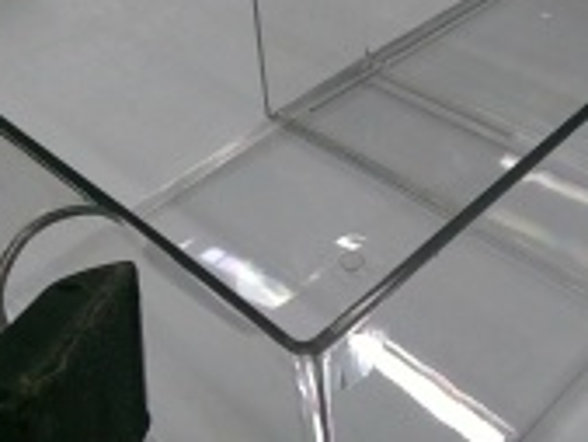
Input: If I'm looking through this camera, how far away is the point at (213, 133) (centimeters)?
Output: I'd estimate 27.8cm.
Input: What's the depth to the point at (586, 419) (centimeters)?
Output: Close to 17.9cm.
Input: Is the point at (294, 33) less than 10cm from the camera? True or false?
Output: false
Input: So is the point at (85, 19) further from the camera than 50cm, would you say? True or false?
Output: false
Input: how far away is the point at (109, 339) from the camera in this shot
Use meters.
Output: 0.084m, roughly.
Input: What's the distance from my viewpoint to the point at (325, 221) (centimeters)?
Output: Somewhere near 24.0cm.
